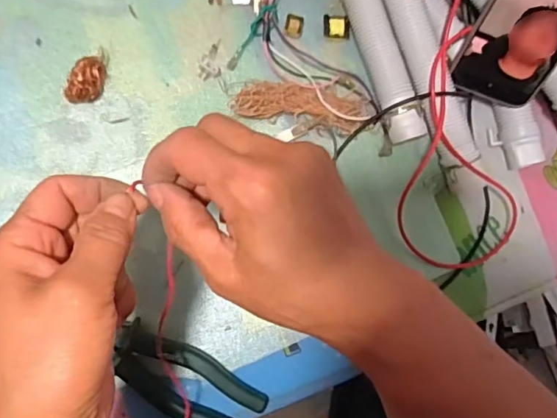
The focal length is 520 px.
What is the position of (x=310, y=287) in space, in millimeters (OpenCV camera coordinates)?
(13, 34, 229)

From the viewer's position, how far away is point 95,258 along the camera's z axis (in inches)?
8.56

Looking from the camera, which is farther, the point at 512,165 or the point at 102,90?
the point at 512,165

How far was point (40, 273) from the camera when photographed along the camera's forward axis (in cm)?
21.8

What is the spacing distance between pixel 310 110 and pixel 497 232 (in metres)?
0.210

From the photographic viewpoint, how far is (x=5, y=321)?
20.2 centimetres

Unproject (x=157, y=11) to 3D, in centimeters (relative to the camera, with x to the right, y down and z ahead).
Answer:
(-11.1, -17.9, 46.4)

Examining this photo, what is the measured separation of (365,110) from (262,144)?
0.874 ft

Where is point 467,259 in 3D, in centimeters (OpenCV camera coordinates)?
(17.3, 4.6, 49.2)

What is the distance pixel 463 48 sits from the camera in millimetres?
454

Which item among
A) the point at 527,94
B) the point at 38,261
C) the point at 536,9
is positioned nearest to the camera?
the point at 38,261

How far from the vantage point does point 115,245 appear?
0.750 feet

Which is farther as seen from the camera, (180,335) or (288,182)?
(180,335)

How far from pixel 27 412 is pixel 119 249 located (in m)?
0.072

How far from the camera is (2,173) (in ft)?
1.427

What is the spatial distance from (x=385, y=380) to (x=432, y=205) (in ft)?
0.885

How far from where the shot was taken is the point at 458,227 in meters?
0.494

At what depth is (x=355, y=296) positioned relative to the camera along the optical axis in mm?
236

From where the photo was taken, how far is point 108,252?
223 mm

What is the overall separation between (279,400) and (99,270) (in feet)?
0.952

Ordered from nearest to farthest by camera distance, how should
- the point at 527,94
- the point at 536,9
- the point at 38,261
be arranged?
the point at 38,261 → the point at 536,9 → the point at 527,94

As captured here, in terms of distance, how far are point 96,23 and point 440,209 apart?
0.355 meters

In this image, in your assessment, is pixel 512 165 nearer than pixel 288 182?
No
